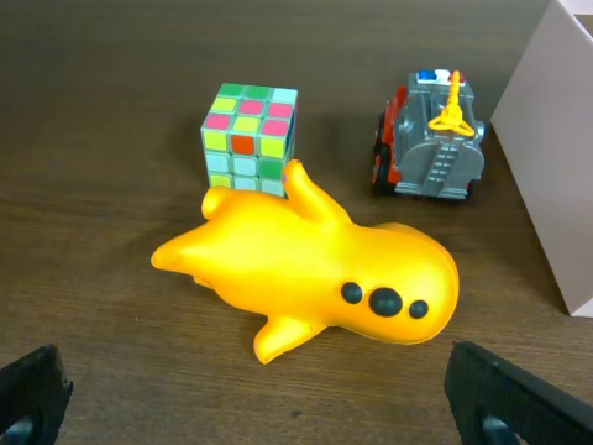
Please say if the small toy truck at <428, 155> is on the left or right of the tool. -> right
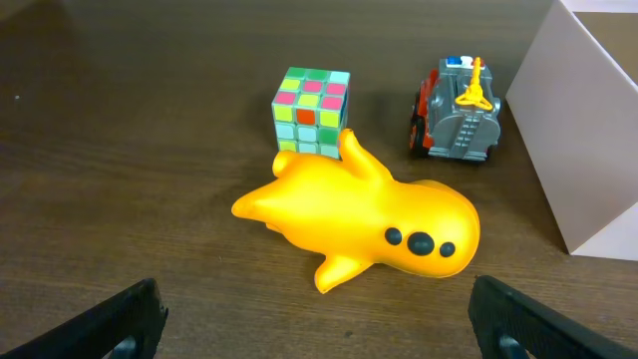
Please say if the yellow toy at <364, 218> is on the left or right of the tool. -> right
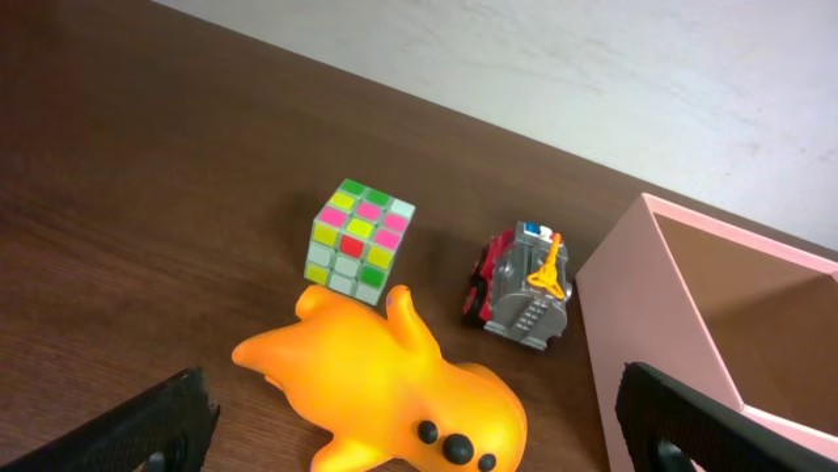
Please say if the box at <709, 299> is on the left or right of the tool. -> right
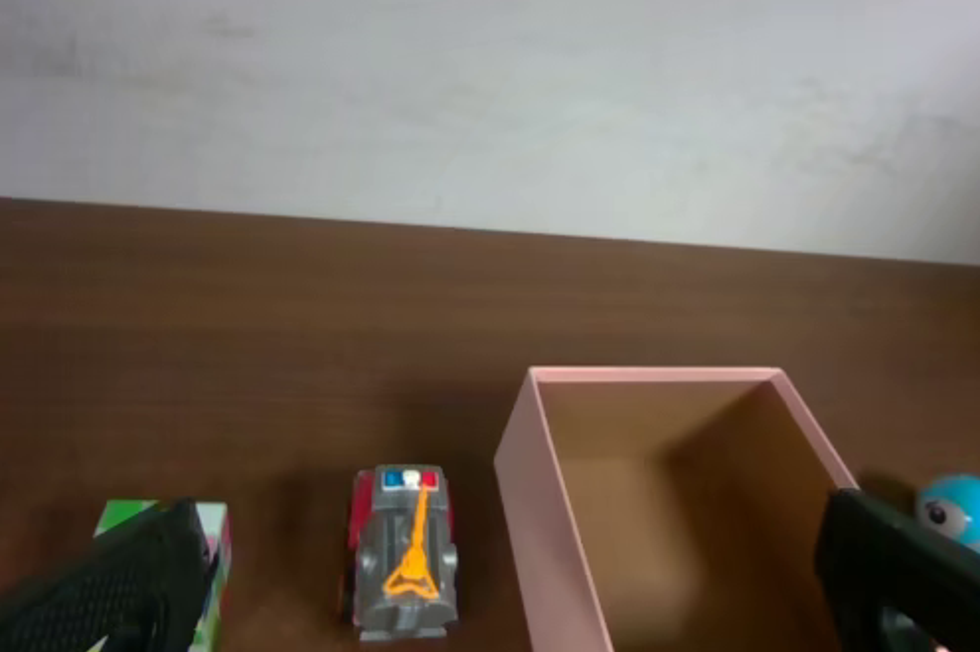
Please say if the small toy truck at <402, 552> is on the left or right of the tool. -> left
